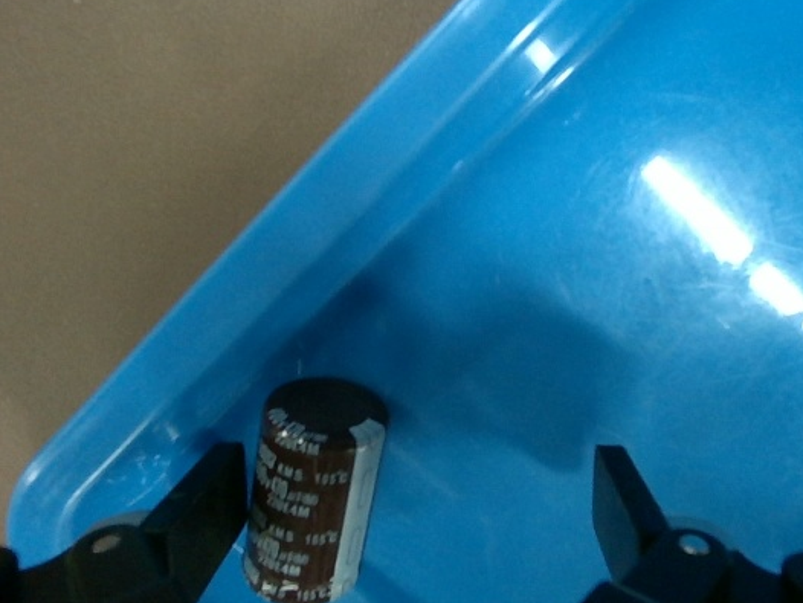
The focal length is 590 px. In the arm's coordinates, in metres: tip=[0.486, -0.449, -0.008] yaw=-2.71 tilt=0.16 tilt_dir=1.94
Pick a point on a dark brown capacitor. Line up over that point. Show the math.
Dark brown capacitor: at (313, 492)
Spot straight below the gripper: (419, 479)
Gap right in the picture ≈ -0.021 m
Gap up in the picture ≈ 0.016 m (as if seen from straight overhead; perspective puts the point's pixel below the landing spot)
Picture right, in the arm's axes = (cos(yaw), sin(yaw)) = (cos(-2.71), sin(-2.71)) = (-0.908, -0.418)
Picture up, in the arm's axes = (-sin(yaw), cos(yaw)) = (0.418, -0.908)
Move = gap right · picture right + gap up · picture up = -0.021 · (-0.908, -0.418) + 0.016 · (0.418, -0.908) = (0.026, -0.006) m
Target = tip + move = (0.486, -0.449) + (0.026, -0.006) = (0.512, -0.455) m
Length of the move = √(0.026² + (-0.006)²) = 0.027 m
Lined up before moving (within 0.02 m)? 0.027 ≥ 0.02, so no
